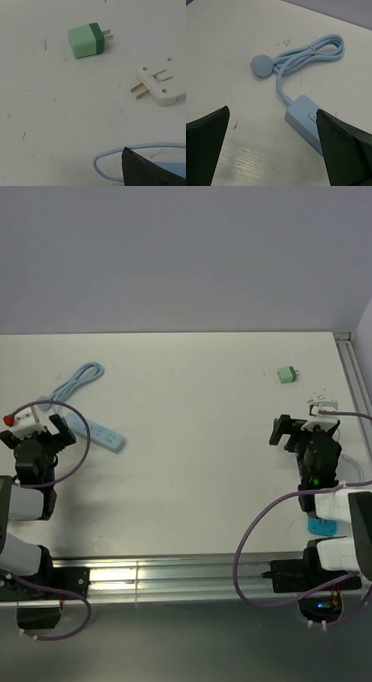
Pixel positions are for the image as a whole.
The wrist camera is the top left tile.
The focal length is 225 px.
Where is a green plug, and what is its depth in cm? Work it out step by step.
Position in the image: (87, 41)
Endpoints: (70, 44), (104, 36)
Size in the image = √((104 − 70)² + (44 − 36)²) = 35 px
Real size ≈ 4.8 cm
Depth = focal length × real size ÷ size in the image = 225 × 4.8 ÷ 35 = 30.9 cm
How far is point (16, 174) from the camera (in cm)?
24.2
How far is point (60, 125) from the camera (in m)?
0.269
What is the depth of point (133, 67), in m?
0.304
